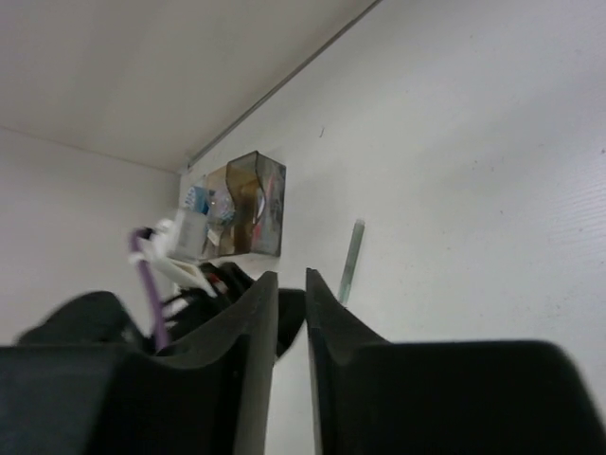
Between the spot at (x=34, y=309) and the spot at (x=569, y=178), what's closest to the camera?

The spot at (x=569, y=178) is in front.

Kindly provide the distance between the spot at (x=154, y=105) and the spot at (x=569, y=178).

Estimated: 71.0 cm.

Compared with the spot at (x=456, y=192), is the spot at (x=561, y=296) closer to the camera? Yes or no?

yes

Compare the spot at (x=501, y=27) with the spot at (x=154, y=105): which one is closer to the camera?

Should be the spot at (x=501, y=27).

